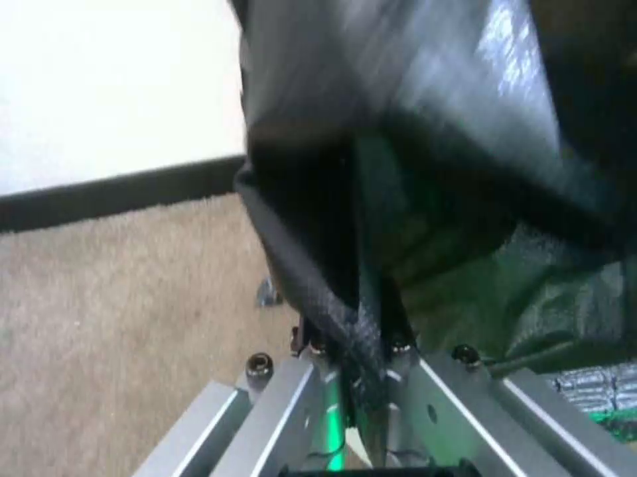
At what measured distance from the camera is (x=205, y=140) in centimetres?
52.6

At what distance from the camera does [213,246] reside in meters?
0.497

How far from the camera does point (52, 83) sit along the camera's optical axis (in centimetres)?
41.7

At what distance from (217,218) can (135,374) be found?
8.79 inches

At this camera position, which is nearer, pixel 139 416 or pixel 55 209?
pixel 139 416

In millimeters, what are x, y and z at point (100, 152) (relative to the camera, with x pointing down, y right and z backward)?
(-105, -332, -490)

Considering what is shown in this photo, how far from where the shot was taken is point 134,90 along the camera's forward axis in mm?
456

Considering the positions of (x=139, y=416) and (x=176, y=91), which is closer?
(x=139, y=416)

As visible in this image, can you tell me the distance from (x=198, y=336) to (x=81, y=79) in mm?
303

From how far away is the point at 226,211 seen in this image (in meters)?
0.544

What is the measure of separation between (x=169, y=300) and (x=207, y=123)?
0.710ft

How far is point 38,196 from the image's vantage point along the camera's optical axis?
0.495m

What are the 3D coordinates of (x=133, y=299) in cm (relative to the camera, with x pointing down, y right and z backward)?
(5.7, -25.0, -43.6)

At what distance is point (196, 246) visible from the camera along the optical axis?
49.7 cm

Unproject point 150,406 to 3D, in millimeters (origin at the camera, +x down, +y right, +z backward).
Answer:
(134, -182, -350)

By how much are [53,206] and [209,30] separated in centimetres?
32.7

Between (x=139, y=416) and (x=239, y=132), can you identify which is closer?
(x=139, y=416)

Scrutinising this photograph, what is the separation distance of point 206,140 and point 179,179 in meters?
0.072

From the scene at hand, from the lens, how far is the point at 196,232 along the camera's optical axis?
20.25 inches

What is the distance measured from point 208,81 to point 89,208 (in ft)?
0.830

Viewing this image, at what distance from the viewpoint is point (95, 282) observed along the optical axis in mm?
452
